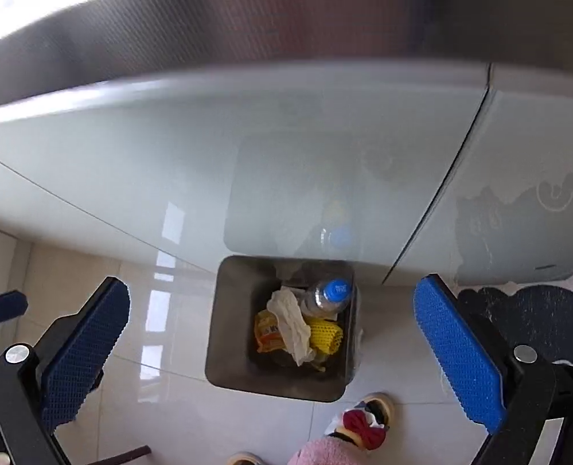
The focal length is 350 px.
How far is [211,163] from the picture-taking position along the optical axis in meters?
0.210

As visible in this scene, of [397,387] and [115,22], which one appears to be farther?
[397,387]

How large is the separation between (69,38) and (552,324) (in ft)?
3.253

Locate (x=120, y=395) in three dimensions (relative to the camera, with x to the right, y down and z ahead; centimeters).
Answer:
(-45.9, 48.1, 85.1)

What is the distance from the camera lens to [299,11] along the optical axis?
0.066 meters

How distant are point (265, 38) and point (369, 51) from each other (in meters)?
0.026

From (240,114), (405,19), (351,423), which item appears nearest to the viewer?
(405,19)

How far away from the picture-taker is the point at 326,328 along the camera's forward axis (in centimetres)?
57.3

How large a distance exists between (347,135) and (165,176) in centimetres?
13.9

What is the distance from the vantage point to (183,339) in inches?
33.76

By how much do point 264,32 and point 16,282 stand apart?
1317 millimetres

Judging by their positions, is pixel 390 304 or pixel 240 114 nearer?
pixel 240 114

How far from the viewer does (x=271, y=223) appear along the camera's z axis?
332mm

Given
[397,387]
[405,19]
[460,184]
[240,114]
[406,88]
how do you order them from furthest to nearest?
1. [397,387]
2. [460,184]
3. [240,114]
4. [406,88]
5. [405,19]

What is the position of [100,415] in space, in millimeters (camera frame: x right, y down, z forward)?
(-538, 572, 847)

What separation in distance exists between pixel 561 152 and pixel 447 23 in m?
0.151

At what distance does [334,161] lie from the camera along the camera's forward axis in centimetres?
19.2

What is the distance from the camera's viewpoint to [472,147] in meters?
0.161

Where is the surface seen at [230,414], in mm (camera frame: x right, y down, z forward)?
(-131, 456, 787)

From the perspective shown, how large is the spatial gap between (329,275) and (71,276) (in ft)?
2.826

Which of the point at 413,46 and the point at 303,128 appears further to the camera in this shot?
the point at 303,128

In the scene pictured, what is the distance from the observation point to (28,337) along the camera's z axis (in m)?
0.948

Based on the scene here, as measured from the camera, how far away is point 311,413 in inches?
29.79
